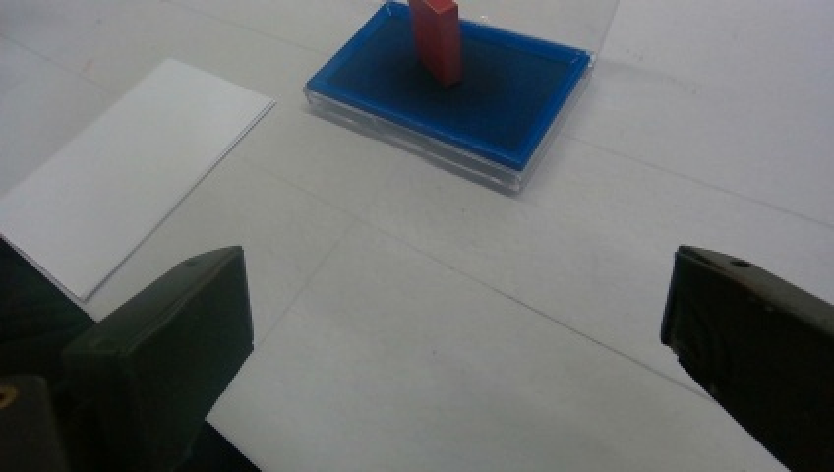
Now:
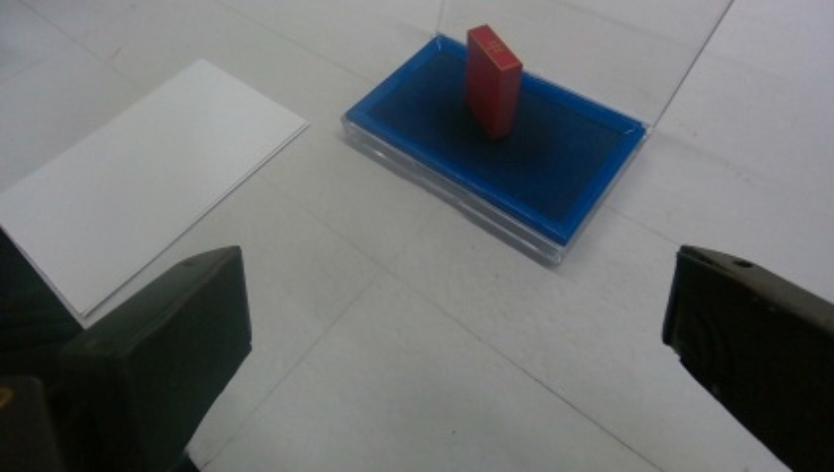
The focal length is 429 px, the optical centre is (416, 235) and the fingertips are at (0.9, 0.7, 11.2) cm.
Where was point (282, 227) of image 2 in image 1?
[258, 196]
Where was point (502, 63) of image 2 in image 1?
[438, 7]
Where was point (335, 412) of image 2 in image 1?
[323, 350]
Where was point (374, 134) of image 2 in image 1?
[335, 99]
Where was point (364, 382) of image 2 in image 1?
[348, 320]
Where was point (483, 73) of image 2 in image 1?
[425, 22]
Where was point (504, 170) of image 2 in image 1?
[459, 112]
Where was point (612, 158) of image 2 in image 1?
[560, 87]
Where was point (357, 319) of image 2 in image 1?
[335, 266]
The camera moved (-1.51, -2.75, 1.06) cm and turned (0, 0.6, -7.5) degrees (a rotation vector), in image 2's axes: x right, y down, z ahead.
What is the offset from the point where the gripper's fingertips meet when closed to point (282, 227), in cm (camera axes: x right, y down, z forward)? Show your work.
In image 1: (258, 196)
Lens distortion: small
Corrected for the turn = (258, 196) rotated by (0, -0.6, 7.5) degrees = (259, 175)
Disparity in y = 175 - 227 = -52 px
Pixels from centre = 175 - 235 = -60 px
Depth = (focal length * move down - pixels from centre * move ahead) / disparity = (429 * (-2.75) - (-60) * 1.06) / (-52) = (-1179.75 - (-63.6)) / (-52) = -1116.15 / (-52) = 21.5 cm
Right of the camera = (x - centre x) * depth / focal length = (282 - 416) * 21.5 / 429 = -6.7 cm
Down from the camera = (y - centre y) * depth / focal length = (227 - 235) * 21.5 / 429 = -0.4 cm
Offset = (right, down, depth) - fingertips = (-6.7, -0.4, 21.5) - (0.9, 0.7, 11.2) = (-7.6, -1.1, 10.3) cm
Is that point where the fingertips would close? no
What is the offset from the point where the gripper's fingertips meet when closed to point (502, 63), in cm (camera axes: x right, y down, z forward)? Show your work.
In image 1: (438, 7)
Lens distortion: small
Corrected for the turn = (438, 7) rotated by (0, -0.6, 7.5) degrees = (463, 12)
Disparity in y = 12 - 63 = -51 px
Pixels from centre = 12 - 235 = -223 px
Depth = (focal length * move down - pixels from centre * move ahead) / disparity = (429 * (-2.75) - (-223) * 1.06) / (-51) = (-1179.75 - (-236.38)) / (-51) = -943.37 / (-51) = 18.5 cm
Right of the camera = (x - centre x) * depth / focal length = (502 - 416) * 18.5 / 429 = 3.7 cm
Down from the camera = (y - centre y) * depth / focal length = (63 - 235) * 18.5 / 429 = -7.4 cm
Offset = (right, down, depth) - fingertips = (3.7, -7.4, 18.5) - (0.9, 0.7, 11.2) = (2.8, -8.1, 7.3) cm
Is that point where the fingertips would close? no
